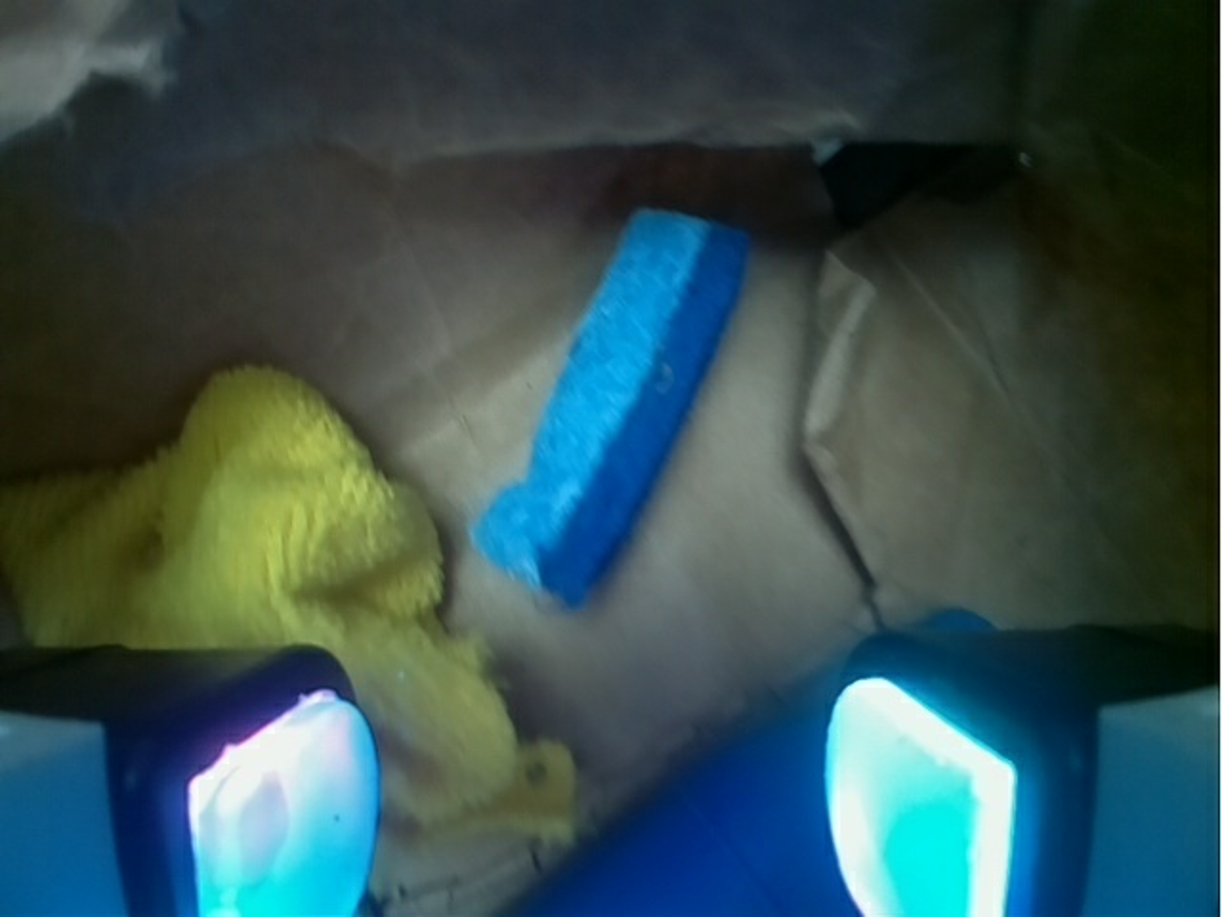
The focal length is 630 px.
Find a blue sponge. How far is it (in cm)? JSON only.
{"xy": [621, 402], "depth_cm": 9.6}
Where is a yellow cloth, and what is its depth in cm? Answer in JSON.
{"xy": [249, 533], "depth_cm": 7.9}
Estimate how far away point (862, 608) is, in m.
0.117
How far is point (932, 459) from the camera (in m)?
0.121
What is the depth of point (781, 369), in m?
0.125
